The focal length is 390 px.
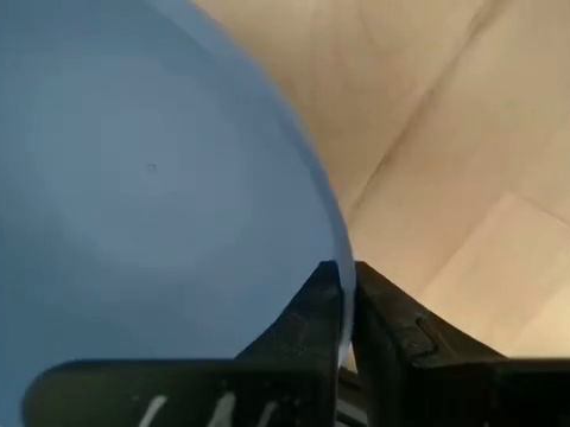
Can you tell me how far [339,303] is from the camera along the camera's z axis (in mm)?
79

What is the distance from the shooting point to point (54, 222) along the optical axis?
15.5cm

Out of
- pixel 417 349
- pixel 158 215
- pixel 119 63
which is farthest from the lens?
pixel 158 215

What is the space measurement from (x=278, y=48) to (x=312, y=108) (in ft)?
0.077

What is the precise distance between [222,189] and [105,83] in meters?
0.051

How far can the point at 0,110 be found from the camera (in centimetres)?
13.3

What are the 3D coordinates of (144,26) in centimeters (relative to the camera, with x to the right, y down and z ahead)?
(-4.2, -5.6, 11.8)

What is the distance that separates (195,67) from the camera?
0.407 feet

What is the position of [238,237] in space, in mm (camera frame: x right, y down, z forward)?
(-17, 9, 144)

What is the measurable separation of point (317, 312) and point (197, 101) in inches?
3.41

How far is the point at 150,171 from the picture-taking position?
144 millimetres

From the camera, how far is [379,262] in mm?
159

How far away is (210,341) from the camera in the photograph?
146 mm

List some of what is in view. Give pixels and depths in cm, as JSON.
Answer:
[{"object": "blue bowl", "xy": [108, 203], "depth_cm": 15.1}]

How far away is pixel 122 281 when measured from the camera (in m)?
0.159

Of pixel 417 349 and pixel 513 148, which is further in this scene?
pixel 513 148

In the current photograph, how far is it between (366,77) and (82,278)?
13.4 cm

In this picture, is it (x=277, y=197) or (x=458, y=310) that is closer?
(x=277, y=197)
